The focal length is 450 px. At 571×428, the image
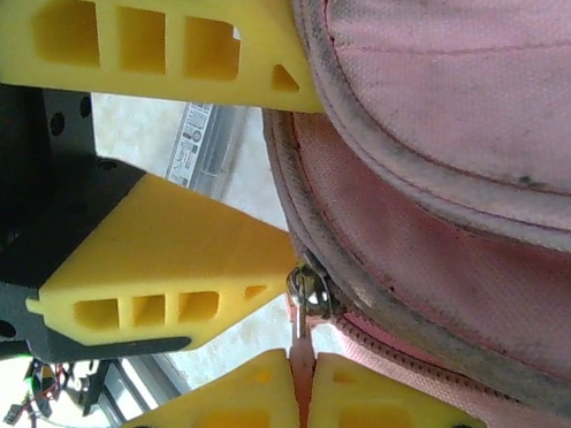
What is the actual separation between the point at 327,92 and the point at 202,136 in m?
0.209

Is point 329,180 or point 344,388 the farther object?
point 329,180

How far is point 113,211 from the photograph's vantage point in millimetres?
130

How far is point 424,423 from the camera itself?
65 millimetres

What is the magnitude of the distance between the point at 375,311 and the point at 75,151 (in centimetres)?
10.2

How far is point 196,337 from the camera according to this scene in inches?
4.72

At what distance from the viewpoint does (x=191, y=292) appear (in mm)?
119

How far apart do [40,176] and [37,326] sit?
1.63 inches

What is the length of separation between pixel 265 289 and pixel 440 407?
0.057 metres

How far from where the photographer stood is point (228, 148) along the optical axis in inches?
11.50

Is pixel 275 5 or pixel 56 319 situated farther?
pixel 56 319

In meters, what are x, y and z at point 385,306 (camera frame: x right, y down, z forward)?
(0.019, 0.017, 0.084)

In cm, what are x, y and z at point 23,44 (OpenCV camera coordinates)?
(-4.3, -2.8, 7.5)

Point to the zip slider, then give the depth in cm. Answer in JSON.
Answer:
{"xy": [306, 293], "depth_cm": 9.6}

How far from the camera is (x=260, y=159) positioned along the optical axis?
27.1 cm

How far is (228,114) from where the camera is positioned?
28.7 centimetres

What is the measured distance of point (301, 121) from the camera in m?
0.101
